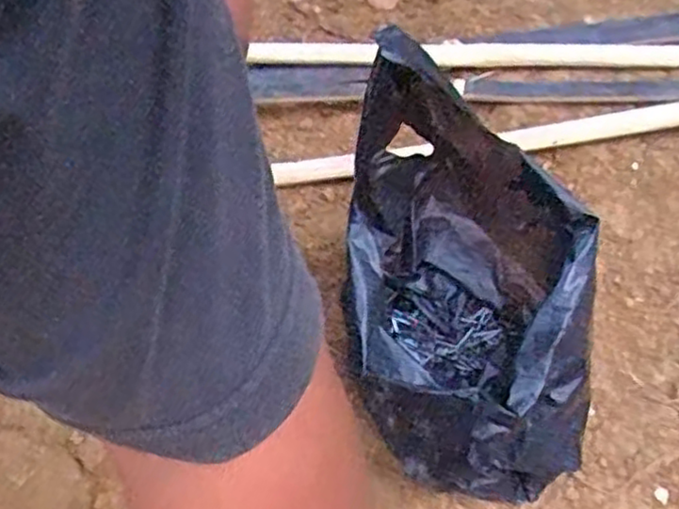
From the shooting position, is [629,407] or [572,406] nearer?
[572,406]

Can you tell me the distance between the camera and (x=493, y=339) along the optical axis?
1.590ft

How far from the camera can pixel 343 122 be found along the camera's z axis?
0.661 metres

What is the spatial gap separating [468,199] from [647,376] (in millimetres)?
172

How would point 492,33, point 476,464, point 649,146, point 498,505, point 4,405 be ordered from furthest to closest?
point 492,33
point 649,146
point 4,405
point 498,505
point 476,464

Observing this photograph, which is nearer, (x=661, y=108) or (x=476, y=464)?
(x=476, y=464)

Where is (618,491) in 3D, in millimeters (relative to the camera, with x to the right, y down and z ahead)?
(175, 149, 441)

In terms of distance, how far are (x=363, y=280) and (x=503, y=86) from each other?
30.9 centimetres

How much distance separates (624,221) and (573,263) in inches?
7.45

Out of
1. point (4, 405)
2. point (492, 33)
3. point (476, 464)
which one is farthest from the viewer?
point (492, 33)

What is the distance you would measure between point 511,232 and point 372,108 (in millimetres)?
133

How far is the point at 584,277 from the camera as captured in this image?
1.277 feet

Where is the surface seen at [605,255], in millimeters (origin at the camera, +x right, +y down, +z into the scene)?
(201, 1, 533)

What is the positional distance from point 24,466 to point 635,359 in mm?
420

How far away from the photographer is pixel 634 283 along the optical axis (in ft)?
1.712

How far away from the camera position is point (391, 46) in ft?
1.270

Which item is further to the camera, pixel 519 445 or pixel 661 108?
pixel 661 108

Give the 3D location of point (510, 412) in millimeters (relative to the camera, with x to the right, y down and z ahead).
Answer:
(89, 82, 368)

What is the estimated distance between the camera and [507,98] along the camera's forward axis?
24.80 inches

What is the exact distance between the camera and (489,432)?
0.375 metres

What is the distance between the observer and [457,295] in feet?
1.625

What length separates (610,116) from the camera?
23.28 inches

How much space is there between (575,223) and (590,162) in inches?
7.38
